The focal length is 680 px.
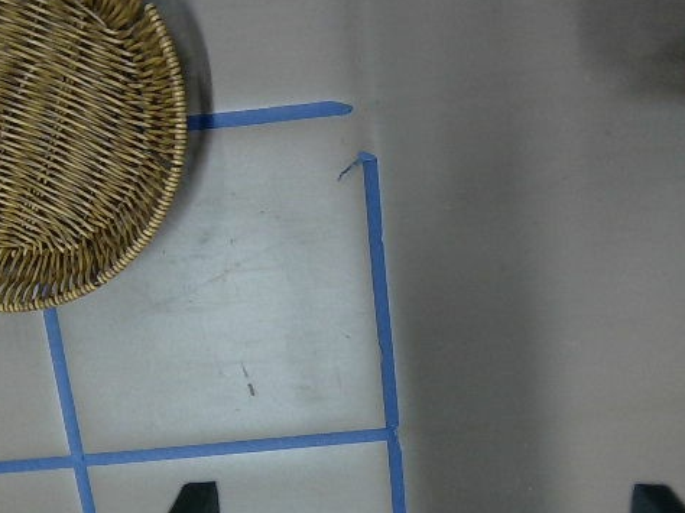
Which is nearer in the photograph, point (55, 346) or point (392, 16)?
point (392, 16)

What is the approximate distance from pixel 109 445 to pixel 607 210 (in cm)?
39.9

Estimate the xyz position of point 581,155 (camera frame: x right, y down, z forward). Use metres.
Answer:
(0.160, -0.068, 0.450)

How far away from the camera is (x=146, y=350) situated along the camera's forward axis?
48.9 cm

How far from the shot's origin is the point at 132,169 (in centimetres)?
45.5

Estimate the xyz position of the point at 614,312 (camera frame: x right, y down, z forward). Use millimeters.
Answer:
(194, 40, 473)

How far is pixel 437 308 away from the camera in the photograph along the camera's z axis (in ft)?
1.560

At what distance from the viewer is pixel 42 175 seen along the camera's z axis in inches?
18.07

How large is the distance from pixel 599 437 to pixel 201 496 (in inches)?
16.96

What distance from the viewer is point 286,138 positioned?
45.4cm

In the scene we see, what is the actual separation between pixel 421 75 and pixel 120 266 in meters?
0.230

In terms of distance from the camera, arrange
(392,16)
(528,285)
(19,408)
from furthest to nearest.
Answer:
1. (19,408)
2. (528,285)
3. (392,16)

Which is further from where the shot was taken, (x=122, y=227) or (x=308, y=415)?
(x=308, y=415)

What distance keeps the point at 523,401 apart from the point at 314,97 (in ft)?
0.861

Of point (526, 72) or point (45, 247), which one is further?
point (45, 247)

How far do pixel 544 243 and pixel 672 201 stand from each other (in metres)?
0.091

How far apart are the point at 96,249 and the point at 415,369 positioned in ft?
0.773

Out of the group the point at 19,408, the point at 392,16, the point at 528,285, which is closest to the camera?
the point at 392,16

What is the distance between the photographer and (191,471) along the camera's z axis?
508mm

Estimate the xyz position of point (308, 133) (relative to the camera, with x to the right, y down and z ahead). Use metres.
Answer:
(-0.022, -0.082, 0.453)

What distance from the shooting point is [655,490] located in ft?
0.415

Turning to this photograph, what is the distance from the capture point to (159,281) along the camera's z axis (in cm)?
47.8

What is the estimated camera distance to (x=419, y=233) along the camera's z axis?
465 mm
